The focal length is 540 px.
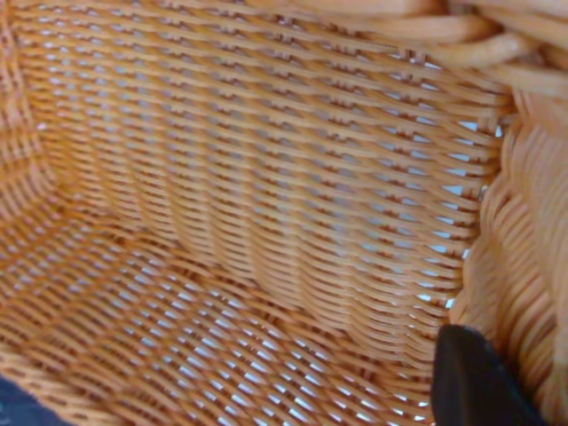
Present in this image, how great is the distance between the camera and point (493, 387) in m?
0.097

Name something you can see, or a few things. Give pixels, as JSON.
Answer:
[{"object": "brown basket", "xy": [249, 231]}]

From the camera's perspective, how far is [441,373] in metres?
0.114

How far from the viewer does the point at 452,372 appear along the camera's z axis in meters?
0.105
